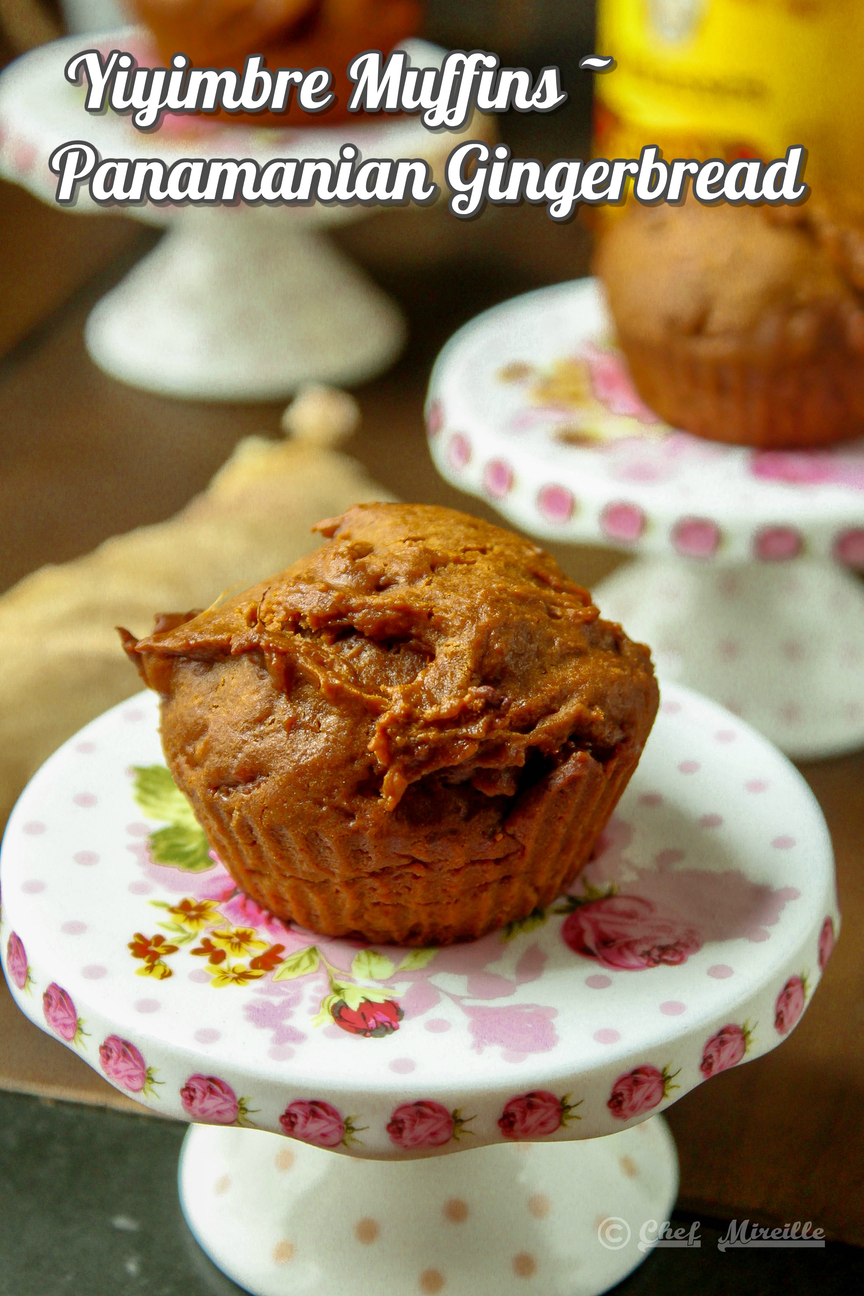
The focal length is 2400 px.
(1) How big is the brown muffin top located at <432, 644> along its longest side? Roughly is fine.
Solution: 72 mm.
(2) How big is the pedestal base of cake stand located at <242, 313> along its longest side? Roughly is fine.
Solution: 85 mm.
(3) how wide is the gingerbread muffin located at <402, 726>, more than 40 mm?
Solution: Yes.
